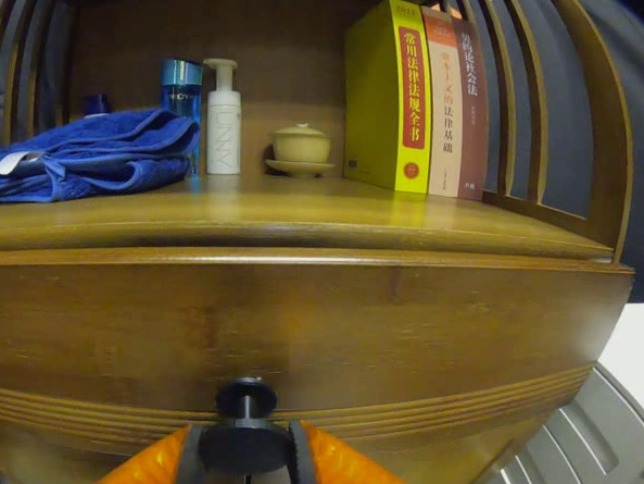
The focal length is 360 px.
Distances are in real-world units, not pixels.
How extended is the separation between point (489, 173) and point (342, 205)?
0.274 m

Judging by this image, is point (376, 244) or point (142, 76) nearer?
point (376, 244)

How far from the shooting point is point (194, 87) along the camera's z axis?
390mm

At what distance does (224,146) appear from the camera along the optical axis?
0.430 meters

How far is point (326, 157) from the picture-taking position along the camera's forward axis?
44.3 centimetres

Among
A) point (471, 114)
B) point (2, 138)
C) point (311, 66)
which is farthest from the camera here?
point (311, 66)

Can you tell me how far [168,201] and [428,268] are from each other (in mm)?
149

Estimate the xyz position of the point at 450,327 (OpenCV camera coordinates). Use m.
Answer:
(0.065, 0.045, 0.163)

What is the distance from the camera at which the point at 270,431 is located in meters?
0.111

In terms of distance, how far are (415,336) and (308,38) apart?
506mm

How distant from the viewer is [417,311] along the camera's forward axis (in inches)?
6.14

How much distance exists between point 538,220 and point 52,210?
0.395 m

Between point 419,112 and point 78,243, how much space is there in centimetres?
34.8

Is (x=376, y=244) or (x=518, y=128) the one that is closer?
(x=376, y=244)

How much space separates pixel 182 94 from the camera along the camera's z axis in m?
0.383

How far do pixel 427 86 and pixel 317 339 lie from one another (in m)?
0.338

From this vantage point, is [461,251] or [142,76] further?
[142,76]

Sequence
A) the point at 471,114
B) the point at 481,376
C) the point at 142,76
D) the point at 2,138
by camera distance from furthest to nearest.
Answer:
1. the point at 142,76
2. the point at 471,114
3. the point at 2,138
4. the point at 481,376

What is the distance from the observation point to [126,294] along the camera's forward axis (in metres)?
0.124

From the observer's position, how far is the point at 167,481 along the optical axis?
0.079 meters

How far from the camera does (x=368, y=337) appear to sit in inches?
6.03

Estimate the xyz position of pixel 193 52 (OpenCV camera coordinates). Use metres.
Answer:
(-0.162, -0.324, 0.425)

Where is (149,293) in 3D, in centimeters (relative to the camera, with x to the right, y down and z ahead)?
(-6.7, 2.2, 12.6)
